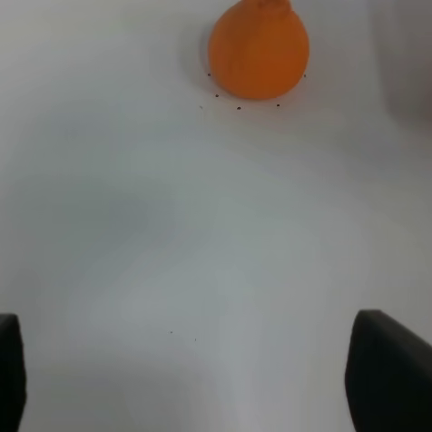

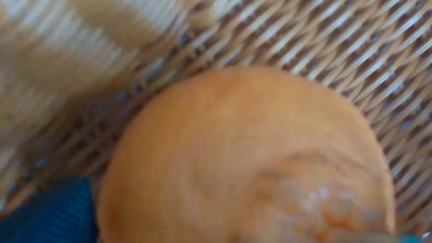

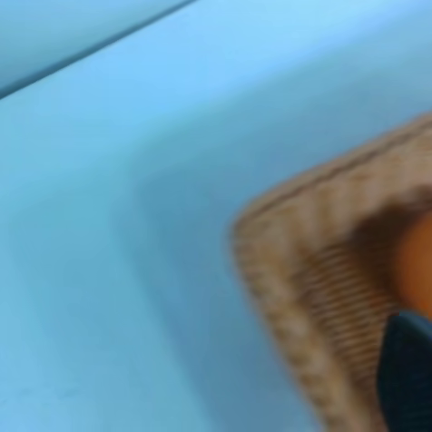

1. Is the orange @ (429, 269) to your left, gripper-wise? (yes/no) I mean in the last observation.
No
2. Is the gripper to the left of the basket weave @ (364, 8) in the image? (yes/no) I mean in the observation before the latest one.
Yes
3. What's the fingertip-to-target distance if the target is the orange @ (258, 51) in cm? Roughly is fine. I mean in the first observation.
Looks like 35 centimetres.
